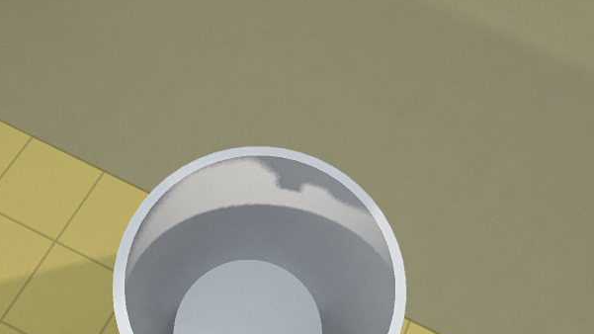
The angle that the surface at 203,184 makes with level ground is 89°.
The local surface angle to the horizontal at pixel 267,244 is 87°.
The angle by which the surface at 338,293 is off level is 88°.
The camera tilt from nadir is 28°.
